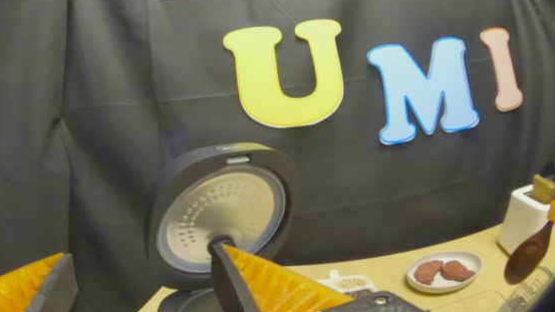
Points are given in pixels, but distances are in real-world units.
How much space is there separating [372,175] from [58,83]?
1.01 metres

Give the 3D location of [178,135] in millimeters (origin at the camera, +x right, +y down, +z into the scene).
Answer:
(-276, -62, 861)

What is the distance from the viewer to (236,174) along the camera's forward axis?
42.4 centimetres

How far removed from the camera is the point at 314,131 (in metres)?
0.90

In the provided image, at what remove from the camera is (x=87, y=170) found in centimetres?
83.3

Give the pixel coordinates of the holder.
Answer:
(523, 216)

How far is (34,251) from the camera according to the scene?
0.66m

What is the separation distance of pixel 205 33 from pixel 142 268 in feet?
2.79

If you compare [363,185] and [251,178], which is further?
[363,185]

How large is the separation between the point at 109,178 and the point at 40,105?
32.3 cm

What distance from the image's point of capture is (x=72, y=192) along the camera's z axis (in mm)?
832

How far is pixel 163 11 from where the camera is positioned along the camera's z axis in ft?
2.79

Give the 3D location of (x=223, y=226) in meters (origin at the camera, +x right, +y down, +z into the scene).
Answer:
(-0.072, 0.117, 0.460)

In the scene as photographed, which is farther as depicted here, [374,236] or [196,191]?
[374,236]

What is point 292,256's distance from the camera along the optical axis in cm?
92.0

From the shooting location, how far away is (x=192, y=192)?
399 mm

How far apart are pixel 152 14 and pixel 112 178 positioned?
1.954 ft

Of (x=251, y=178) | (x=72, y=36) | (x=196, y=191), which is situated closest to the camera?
(x=196, y=191)
